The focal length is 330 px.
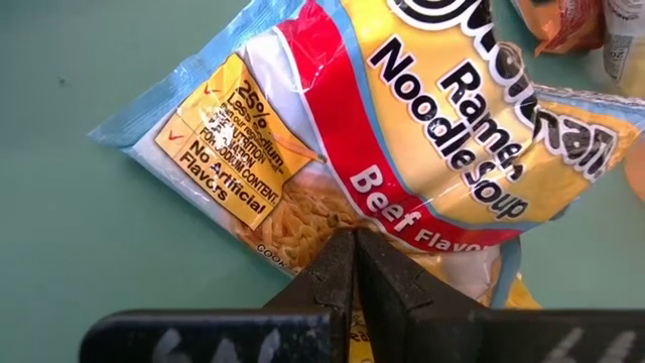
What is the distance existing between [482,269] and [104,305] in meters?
0.117

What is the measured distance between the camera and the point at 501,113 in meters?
0.080

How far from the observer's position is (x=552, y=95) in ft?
0.290

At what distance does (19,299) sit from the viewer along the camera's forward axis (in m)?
0.085

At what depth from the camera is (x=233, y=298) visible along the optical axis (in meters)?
0.106

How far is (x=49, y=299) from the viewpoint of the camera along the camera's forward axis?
87 millimetres

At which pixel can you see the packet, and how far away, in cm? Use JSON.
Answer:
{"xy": [325, 218], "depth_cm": 9.8}

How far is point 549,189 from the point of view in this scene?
0.086m

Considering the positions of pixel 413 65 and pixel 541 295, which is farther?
pixel 541 295

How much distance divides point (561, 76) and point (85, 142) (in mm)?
310

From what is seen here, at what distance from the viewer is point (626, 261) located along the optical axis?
0.679 ft

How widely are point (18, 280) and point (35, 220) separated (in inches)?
0.64

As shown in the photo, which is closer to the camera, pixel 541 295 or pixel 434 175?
pixel 434 175

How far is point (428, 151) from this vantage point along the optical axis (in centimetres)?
8.4

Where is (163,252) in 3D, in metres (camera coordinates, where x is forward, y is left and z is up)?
(0.102, 0.051, -0.021)

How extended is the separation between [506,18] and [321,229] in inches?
9.60

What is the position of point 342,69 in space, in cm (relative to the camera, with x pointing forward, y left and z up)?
(8.0, -0.4, 2.9)

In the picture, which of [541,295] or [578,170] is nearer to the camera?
[578,170]
